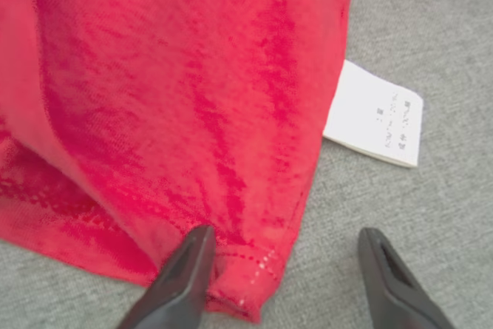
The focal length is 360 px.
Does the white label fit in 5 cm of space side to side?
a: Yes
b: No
a
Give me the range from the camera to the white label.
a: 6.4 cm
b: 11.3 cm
b
